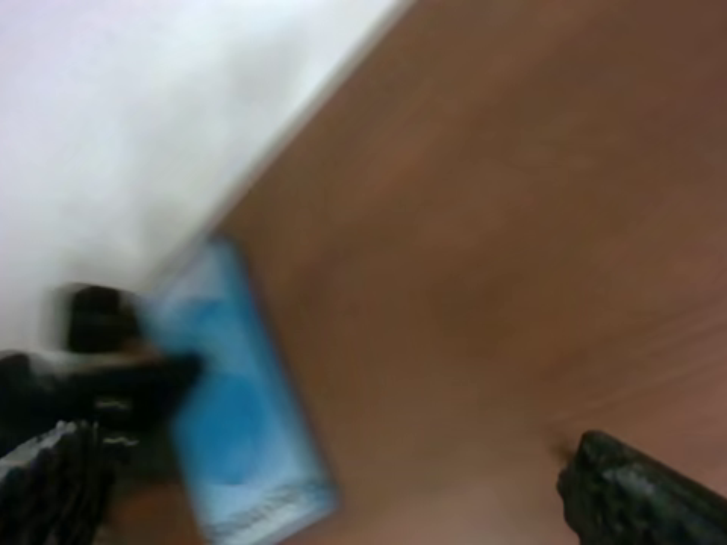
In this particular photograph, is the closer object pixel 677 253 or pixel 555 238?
pixel 677 253

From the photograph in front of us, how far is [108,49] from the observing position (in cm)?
39.7

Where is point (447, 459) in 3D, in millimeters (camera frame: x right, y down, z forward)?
(77, 174, 460)

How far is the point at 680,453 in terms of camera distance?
353 mm

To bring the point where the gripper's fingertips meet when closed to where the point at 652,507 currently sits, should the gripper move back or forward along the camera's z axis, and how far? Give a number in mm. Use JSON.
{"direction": "back", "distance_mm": 23}

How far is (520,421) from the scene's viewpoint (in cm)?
42.1

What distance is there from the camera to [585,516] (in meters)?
0.092

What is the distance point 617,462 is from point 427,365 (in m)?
0.399

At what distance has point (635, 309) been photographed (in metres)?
0.373

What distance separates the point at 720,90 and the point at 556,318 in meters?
0.195

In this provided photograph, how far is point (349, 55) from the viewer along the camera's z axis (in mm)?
522

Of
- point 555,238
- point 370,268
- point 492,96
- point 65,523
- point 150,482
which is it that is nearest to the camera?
point 65,523

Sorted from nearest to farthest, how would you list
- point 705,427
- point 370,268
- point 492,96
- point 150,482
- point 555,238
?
point 150,482 < point 705,427 < point 555,238 < point 492,96 < point 370,268

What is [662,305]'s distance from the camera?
363 mm

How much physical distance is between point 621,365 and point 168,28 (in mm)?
455

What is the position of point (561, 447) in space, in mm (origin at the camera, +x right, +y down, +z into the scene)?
(158, 141, 401)

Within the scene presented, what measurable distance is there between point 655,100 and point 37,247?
636mm

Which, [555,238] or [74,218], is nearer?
[555,238]

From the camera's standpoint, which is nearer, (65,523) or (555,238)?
(65,523)

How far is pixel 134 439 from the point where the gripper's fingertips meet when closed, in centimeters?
20.9

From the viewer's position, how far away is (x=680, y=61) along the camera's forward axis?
36.1 cm

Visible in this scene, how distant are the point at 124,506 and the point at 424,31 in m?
0.849

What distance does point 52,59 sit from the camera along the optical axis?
38.4 cm

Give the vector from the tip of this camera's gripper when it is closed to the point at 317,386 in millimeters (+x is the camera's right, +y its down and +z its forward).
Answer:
(-49, 96, 464)

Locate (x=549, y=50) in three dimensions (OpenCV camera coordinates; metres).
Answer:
(0.155, -0.186, 0.417)

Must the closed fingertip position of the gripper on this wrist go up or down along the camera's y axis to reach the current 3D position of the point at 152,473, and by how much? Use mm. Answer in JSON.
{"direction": "down", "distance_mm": 75}

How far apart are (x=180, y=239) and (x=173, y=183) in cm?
12.3
